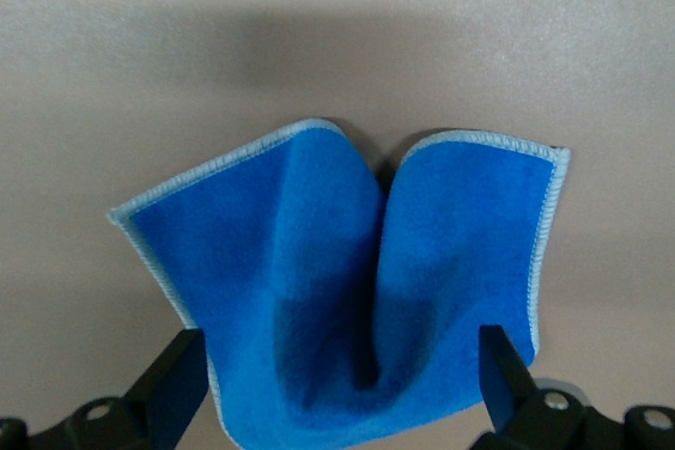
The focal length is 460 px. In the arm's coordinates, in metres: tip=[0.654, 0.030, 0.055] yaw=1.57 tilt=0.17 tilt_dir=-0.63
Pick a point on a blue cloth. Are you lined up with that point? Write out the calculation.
Blue cloth: pixel (339, 299)
Where the gripper would land: (348, 316)
Error right in the picture ≈ -0.004 m
Error up in the picture ≈ 0.005 m
Picture right, in the arm's axes = (cos(yaw), sin(yaw)) = (cos(1.57), sin(1.57)) = (0.001, 1.000)
Picture up, in the arm's axes = (-sin(yaw), cos(yaw)) = (-1.000, 0.001)
Move = error right * picture right + error up * picture up = -0.004 * (0.001, 1.000) + 0.005 * (-1.000, 0.001) = (-0.005, -0.004) m
Goal = tip + move = (0.654, 0.030) + (-0.005, -0.004) = (0.649, 0.026) m
Distance to move = sqrt((-0.005)^2 + (-0.004)^2) = 0.006 m
Lined up (within 0.02 m)? 0.006 < 0.02, so yes
